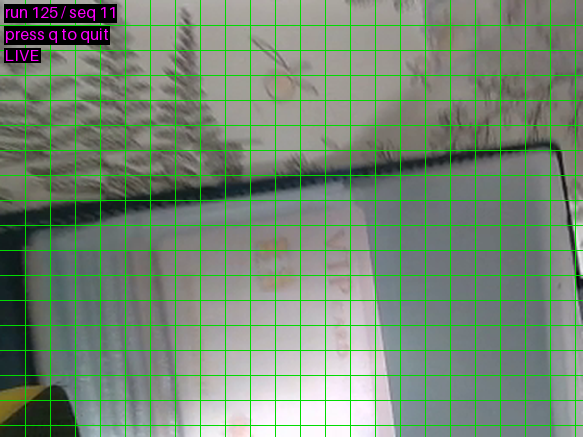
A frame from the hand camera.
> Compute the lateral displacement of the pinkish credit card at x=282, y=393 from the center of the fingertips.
1.7 centimeters to the left
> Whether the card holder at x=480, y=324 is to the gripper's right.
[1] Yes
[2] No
1
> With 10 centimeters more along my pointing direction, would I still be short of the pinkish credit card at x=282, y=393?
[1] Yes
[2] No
2
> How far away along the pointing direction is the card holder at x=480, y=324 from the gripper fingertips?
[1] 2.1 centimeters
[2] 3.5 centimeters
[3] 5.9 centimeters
3
